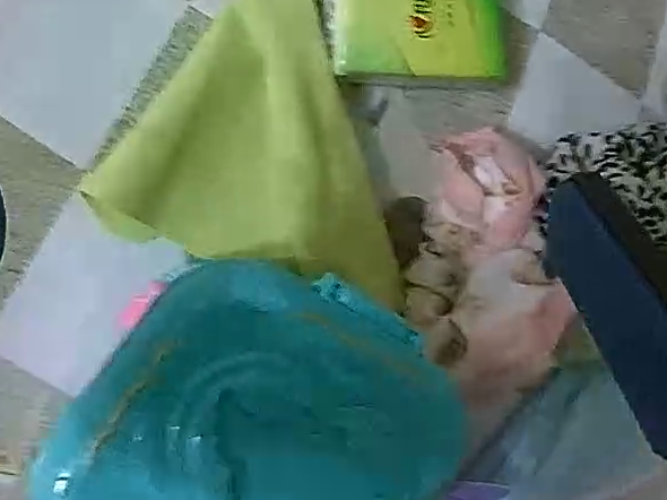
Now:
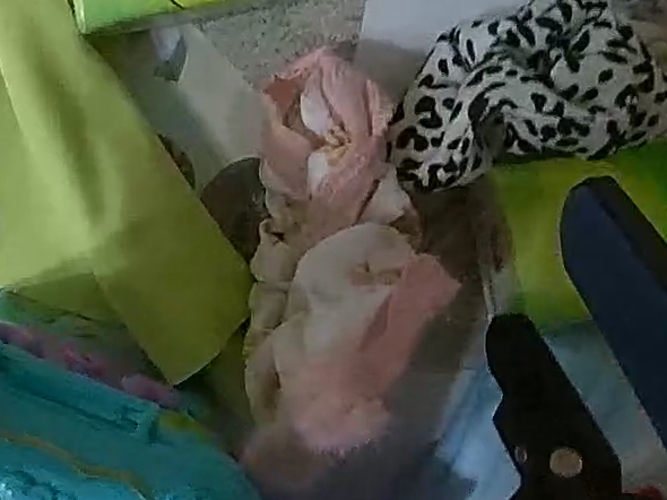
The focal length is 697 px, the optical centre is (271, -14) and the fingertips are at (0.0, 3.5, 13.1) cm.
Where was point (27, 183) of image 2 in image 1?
[266, 177]
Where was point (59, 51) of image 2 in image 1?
[317, 83]
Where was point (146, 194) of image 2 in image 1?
[357, 204]
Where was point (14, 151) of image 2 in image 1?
[256, 150]
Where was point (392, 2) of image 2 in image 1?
[531, 107]
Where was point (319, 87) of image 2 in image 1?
[491, 153]
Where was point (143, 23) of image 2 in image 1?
[368, 78]
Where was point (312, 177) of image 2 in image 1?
[489, 212]
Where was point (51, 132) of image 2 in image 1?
[303, 142]
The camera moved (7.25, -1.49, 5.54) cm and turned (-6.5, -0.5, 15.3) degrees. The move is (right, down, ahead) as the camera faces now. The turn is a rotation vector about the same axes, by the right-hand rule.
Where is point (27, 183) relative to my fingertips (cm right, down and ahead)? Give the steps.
Same point in image 1: (266, 177)
Lens distortion: significant, but it mostly cancels in the depth
Corrected for the turn = (266, 177) rotated by (6.5, 0.5, -15.3) degrees = (311, 89)
Parallax in x = 311 - 27 = 284 px
Pixels from centre = 311 - 271 = 40 px
Depth = (focal length * move right - pixels from centre * move ahead) / parallax = (697 * 7.25 - 40 * 5.54) / 284 = (5053.25 - 221.6) / 284 = 4831.65 / 284 = 17.0 cm
Right of the camera: about -6.4 cm
Down from the camera: about 5.2 cm
Offset = (right, down, depth) - fingertips = (-6.4, 5.2, 17.0) - (0.0, 3.5, 13.1) = (-6.4, 1.7, 3.9) cm
Between the fingers? no
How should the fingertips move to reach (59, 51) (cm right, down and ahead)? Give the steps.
Same point in image 1: (317, 83)
Lens distortion: small
Corrected for the turn = (317, 83) rotated by (6.5, 0.5, -15.3) degrees = (336, -12)
Parallax in x = 336 - 59 = 277 px
Pixels from centre = 336 - 271 = 65 px
Depth = (focal length * move right - pixels from centre * move ahead) / parallax = (697 * 7.25 - 65 * 5.54) / 277 = (5053.25 - 360.1) / 277 = 4693.15 / 277 = 16.9 cm
Right of the camera: about -5.3 cm
Down from the camera: about 1.6 cm
Offset = (right, down, depth) - fingertips = (-5.3, 1.6, 16.9) - (0.0, 3.5, 13.1) = (-5.3, -1.9, 3.8) cm
Between the fingers? no
